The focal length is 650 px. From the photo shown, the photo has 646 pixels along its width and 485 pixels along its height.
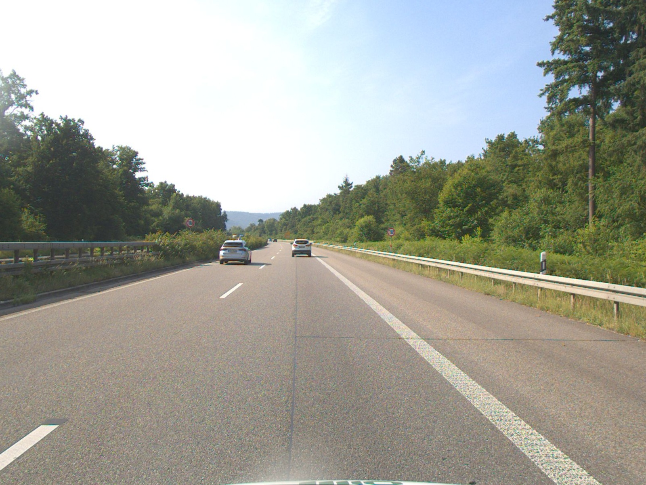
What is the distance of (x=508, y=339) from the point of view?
10.6m

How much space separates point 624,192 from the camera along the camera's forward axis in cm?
4921

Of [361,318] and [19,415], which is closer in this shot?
[19,415]

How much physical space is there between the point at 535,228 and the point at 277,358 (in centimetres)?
5780

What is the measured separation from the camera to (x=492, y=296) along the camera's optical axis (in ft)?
61.5

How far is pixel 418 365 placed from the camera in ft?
27.0

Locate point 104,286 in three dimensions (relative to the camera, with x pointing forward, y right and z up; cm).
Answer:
(2163, -727, -140)

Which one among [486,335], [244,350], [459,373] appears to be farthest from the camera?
[486,335]

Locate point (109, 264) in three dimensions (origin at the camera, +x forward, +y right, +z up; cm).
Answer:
(2576, -846, -82)

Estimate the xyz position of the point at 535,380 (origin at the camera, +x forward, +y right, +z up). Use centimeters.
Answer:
(750, 243, -150)

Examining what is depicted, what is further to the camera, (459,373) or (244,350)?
(244,350)

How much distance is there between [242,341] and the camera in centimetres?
1000

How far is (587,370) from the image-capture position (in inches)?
318

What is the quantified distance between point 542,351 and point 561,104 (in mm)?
47008

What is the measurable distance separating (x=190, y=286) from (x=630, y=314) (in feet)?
44.2

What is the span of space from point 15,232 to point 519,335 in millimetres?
72875

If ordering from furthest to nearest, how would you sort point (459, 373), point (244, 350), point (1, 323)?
point (1, 323) > point (244, 350) > point (459, 373)

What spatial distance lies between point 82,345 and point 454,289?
1445 centimetres

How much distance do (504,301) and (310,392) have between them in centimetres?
1163

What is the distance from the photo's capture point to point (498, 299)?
17815mm

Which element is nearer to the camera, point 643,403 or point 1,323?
point 643,403

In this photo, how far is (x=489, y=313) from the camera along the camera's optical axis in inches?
566

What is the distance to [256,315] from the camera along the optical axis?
1353cm
